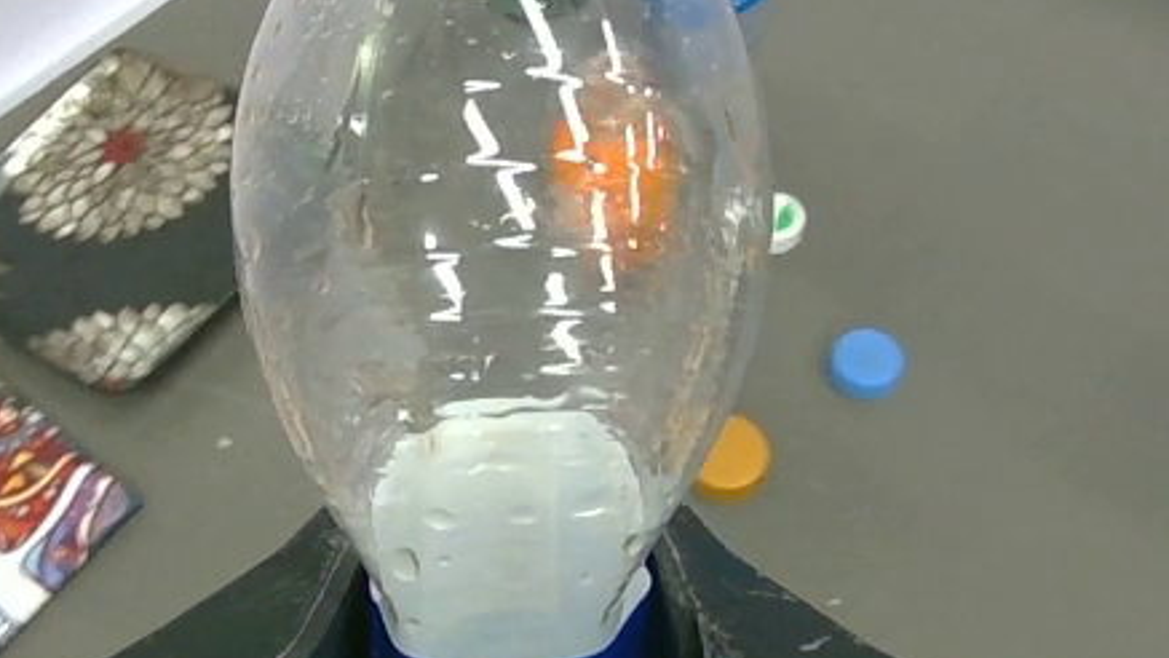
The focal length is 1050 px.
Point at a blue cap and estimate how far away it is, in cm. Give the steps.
Position in the image: (868, 357)
Edges: (830, 363), (905, 363)
Apparent size = 905 - 830 = 75 px
Physical size ≈ 3.5 cm
Distance = focal length × physical size / apparent size = 1050 × 3.5 / 75 = 49.0 cm
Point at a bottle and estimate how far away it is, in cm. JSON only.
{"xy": [504, 183], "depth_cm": 8.7}
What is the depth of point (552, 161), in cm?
8.7
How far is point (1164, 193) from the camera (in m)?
0.540
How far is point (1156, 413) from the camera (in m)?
0.475
